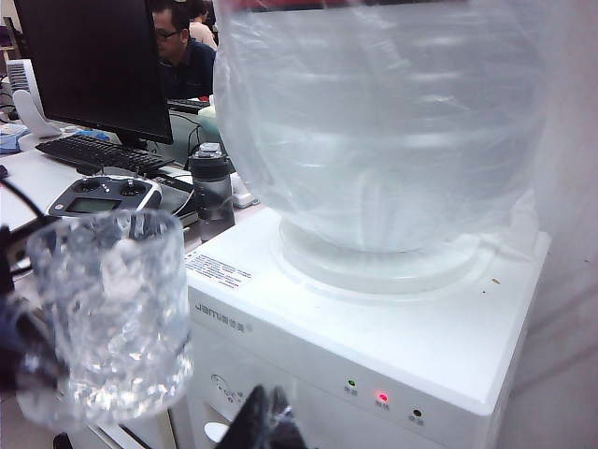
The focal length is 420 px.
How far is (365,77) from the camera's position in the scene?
0.251 meters

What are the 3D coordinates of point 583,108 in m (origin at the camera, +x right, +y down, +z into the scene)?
(0.276, -0.113, 0.421)

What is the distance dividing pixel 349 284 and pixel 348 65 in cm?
18.0

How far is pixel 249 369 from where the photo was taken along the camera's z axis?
0.373m

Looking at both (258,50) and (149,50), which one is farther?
(149,50)

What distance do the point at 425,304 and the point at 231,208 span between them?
55.1cm

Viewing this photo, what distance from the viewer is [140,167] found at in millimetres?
1026

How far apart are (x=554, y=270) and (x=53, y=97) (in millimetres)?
1285

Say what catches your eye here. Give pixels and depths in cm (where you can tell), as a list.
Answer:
- controller (104, 195): 78.3 cm
- plastic mug (113, 310)

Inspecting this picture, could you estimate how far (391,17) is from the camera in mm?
234

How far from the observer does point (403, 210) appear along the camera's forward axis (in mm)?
298

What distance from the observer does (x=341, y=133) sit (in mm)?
272

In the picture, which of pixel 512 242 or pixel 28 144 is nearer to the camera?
pixel 512 242

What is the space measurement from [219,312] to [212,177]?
43.9 cm

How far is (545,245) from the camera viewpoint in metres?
0.432

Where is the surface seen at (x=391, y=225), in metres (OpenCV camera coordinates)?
(0.064, 0.002, 0.310)

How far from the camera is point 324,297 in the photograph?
354mm

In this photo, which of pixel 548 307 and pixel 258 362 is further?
pixel 548 307
